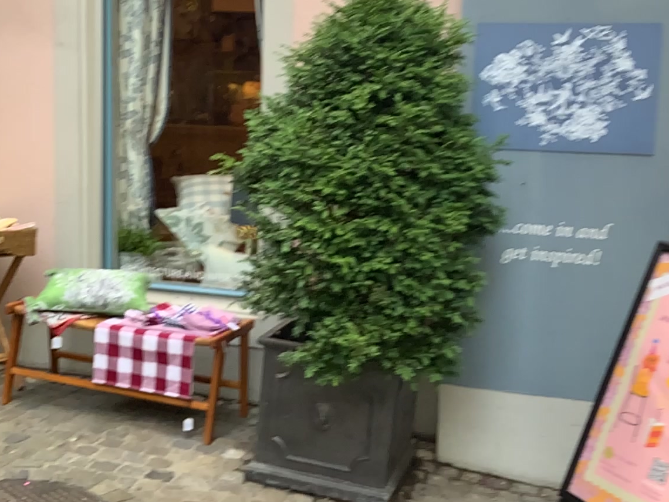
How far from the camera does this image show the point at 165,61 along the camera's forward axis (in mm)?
4721

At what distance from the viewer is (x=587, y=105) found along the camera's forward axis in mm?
3606

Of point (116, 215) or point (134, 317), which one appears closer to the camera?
point (134, 317)

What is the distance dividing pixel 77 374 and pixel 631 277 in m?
2.43

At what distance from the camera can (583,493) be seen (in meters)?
2.98

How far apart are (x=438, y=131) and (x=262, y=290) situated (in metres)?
0.88

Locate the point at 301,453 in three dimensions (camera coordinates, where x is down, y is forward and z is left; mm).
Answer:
(743, 3494, 121)

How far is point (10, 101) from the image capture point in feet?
15.1

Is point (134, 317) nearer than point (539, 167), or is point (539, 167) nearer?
point (539, 167)

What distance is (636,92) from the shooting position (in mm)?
3587

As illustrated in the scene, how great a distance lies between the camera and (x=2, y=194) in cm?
466

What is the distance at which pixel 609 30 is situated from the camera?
3.57 m

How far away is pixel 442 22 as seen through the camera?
3.15 m

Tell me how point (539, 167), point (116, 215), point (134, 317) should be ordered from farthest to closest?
point (116, 215)
point (134, 317)
point (539, 167)

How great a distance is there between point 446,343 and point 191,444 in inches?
47.1

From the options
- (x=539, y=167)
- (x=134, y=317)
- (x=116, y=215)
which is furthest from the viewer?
(x=116, y=215)

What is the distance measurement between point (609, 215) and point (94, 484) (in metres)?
2.17

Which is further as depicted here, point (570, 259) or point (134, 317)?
point (134, 317)

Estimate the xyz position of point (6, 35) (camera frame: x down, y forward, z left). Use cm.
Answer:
(-105, 456, 160)

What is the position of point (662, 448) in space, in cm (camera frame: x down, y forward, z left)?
(58, 276, -96)

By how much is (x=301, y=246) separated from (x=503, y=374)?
116 centimetres

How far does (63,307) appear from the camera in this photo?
13.4 feet

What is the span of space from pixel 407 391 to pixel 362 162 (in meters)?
0.93
